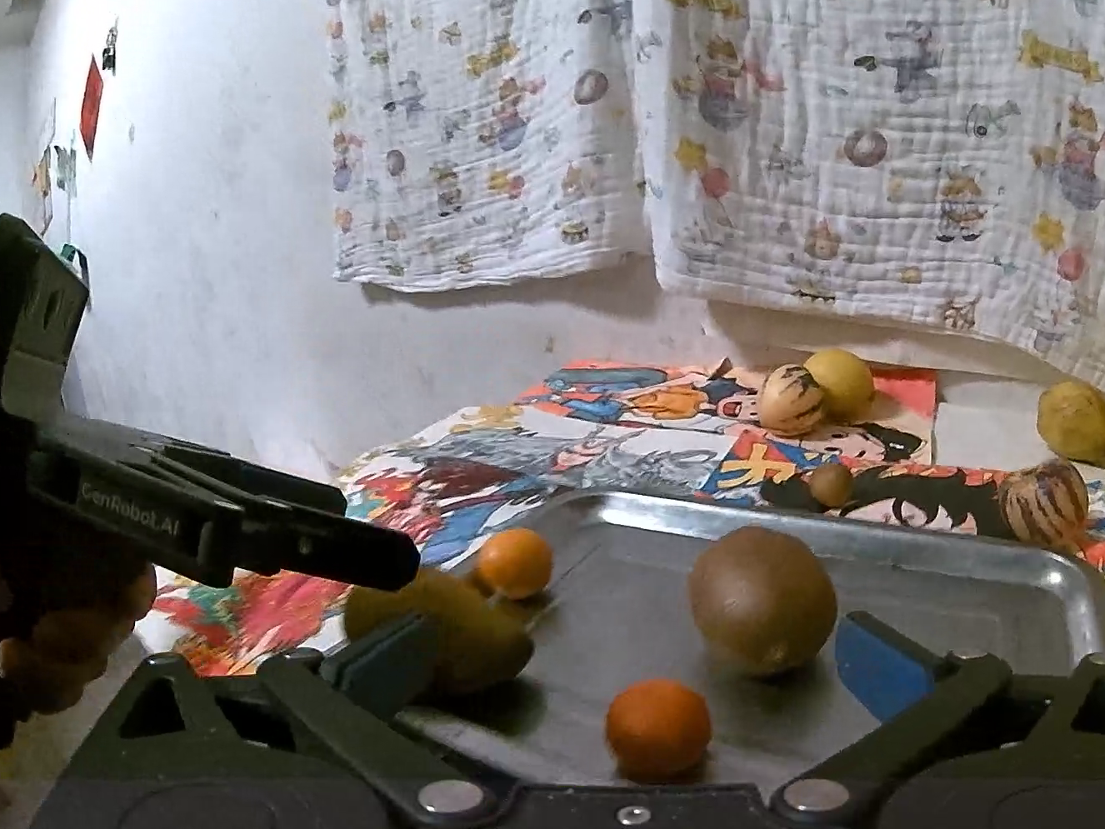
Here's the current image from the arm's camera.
| range to the striped fruit at [792, 394] | 44.1 centimeters |
| range to the metal tray | 27.4 centimeters |
| range to the brown kiwi at [759, 593] | 21.8 centimeters |
| range to the orange at [657, 725] | 18.0 centimeters |
| object width the brown kiwi at [759, 593] | 5.2 centimeters |
| the striped fruit at [792, 394] est. width | 4.8 centimeters |
